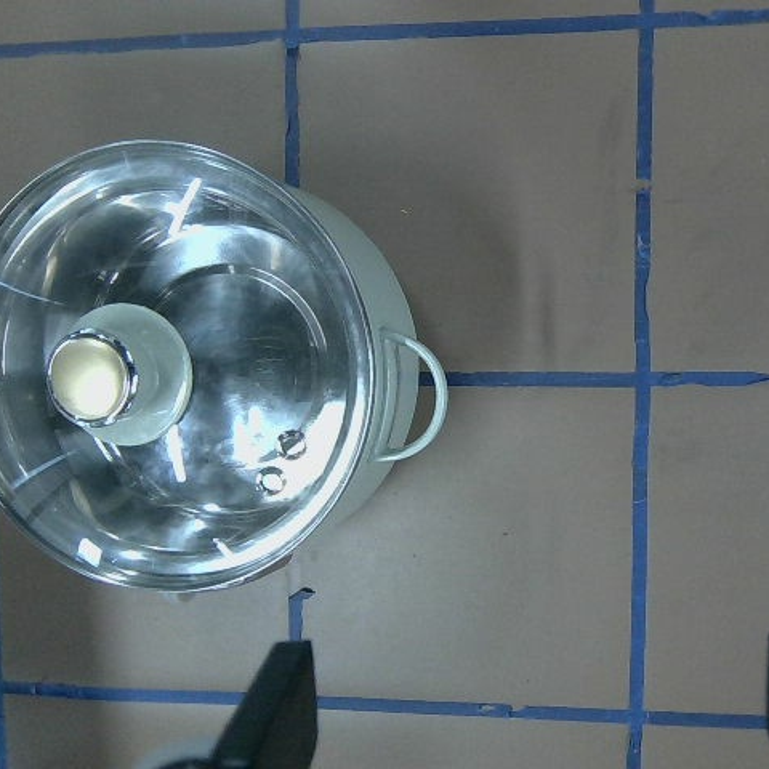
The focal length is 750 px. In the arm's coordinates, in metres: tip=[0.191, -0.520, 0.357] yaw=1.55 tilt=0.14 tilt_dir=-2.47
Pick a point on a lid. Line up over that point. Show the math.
Lid: at (239, 465)
Spot straight below the gripper: (548, 466)
Offset right in the picture ≈ -0.203 m
Offset up in the picture ≈ 0.008 m
Picture right, in the arm's axes = (cos(yaw), sin(yaw)) = (cos(1.55), sin(1.55)) = (0.021, 1.000)
Picture up, in the arm's axes = (-sin(yaw), cos(yaw)) = (-1.000, 0.021)
Move = offset right × picture right + offset up × picture up = -0.203 × (0.021, 1.000) + 0.008 × (-1.000, 0.021) = (-0.012, -0.203) m
Target = tip + move = (0.191, -0.520) + (-0.012, -0.203) = (0.179, -0.723) m
Distance to move = √((-0.012)² + (-0.203)²) = 0.203 m
Lined up before moving (within 0.02 m)? 0.203 ≥ 0.02, so no
